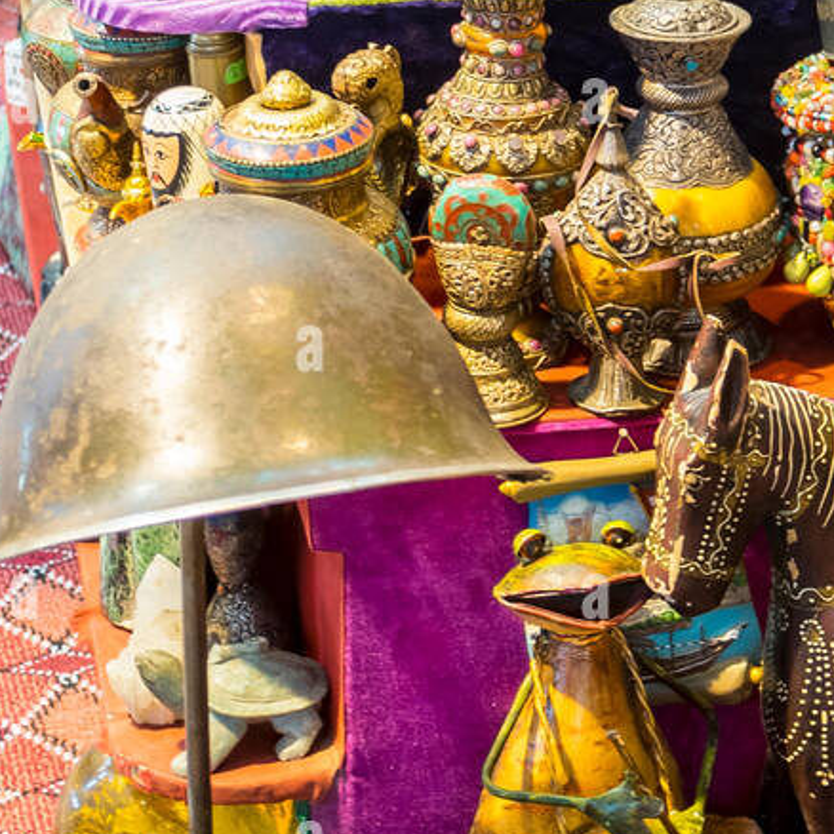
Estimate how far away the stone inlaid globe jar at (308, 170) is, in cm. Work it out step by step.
Opposite edges: (202, 144), (410, 238)
Actual size ≈ 23.4 cm
Size in pixels = √((410 - 202)² + (238 - 144)²) = 228 px
Focal length ≈ 3260 px
Depth = focal length · actual size / size in pixels = 3260 · 23.4 / 228 = 334.6 cm
